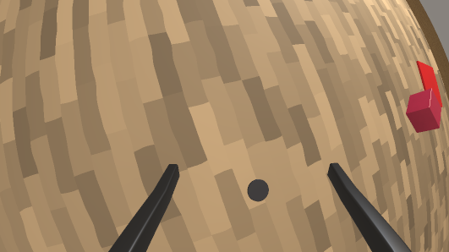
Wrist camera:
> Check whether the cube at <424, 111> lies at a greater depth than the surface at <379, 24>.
no
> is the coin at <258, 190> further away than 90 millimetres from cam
yes
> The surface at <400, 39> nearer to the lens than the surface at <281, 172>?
no
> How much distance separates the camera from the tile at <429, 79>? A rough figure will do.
301 millimetres
